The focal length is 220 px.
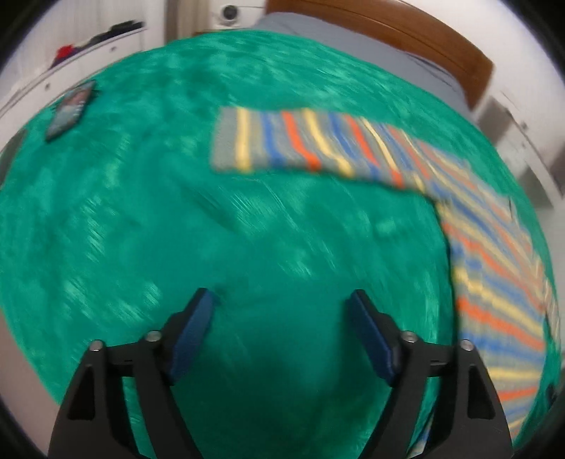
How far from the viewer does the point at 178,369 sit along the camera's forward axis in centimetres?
6.2

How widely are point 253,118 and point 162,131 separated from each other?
98 millimetres

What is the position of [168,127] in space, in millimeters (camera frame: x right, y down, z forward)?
(-116, -111, 185)

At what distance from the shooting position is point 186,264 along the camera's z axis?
12.3cm

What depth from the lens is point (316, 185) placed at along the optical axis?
173mm

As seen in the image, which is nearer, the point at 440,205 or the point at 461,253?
the point at 461,253

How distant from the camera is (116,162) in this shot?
0.15 m

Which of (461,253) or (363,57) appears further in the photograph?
(363,57)

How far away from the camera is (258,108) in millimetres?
225

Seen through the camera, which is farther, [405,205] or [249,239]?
[405,205]

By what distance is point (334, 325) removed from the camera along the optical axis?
120 millimetres

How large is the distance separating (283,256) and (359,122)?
0.696 feet

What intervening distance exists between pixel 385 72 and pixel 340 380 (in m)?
1.00

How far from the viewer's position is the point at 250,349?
0.11 metres

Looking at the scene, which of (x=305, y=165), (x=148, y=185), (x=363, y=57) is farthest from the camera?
(x=363, y=57)

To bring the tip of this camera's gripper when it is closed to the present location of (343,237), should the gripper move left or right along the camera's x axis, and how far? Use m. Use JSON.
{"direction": "right", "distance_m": 0.046}

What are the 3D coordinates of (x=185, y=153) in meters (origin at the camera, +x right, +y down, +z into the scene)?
(-0.082, -0.070, 0.169)

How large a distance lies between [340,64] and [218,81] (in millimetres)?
434

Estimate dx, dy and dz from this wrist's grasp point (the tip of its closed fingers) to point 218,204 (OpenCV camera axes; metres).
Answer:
(-0.043, -0.055, 0.017)

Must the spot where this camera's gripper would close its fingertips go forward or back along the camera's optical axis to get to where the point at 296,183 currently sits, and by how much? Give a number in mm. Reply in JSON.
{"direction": "forward", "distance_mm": 39}

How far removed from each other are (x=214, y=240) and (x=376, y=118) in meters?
0.30

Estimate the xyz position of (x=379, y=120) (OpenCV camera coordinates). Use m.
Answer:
(0.153, -0.175, 0.276)

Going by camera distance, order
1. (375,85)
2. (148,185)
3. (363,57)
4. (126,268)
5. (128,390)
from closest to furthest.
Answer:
(128,390) → (126,268) → (148,185) → (375,85) → (363,57)

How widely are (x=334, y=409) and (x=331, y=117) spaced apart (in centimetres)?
28.4

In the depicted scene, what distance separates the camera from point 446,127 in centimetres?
39.8

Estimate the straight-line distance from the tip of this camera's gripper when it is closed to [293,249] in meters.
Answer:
0.03

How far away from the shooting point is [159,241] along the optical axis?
0.13 m
